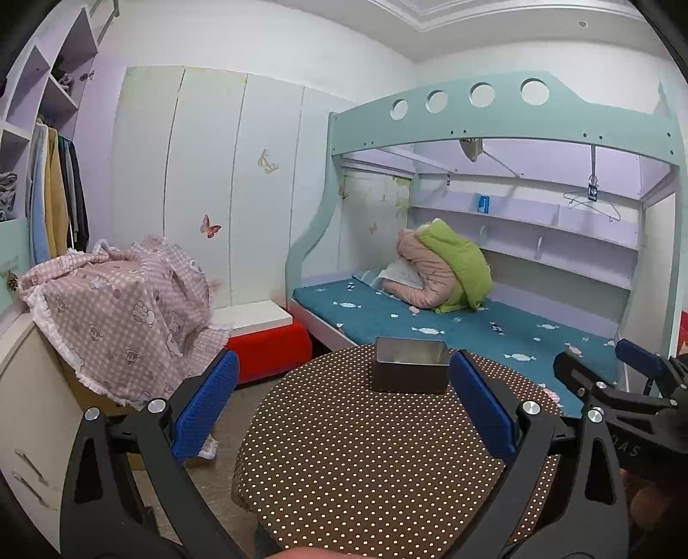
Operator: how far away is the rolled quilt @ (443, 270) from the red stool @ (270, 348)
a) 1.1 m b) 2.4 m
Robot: a
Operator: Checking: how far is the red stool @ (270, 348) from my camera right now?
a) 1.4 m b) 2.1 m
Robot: a
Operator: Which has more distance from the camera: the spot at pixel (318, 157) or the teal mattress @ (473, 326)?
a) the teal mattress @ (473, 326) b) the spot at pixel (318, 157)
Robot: b
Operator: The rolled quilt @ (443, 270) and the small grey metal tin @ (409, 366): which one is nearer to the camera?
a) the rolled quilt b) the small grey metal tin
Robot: b
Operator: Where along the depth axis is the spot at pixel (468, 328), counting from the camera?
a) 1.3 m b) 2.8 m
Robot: a
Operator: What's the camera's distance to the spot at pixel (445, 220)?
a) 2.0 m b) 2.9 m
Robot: a
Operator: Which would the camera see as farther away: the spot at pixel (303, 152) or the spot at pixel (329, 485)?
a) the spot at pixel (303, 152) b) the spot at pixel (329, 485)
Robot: a
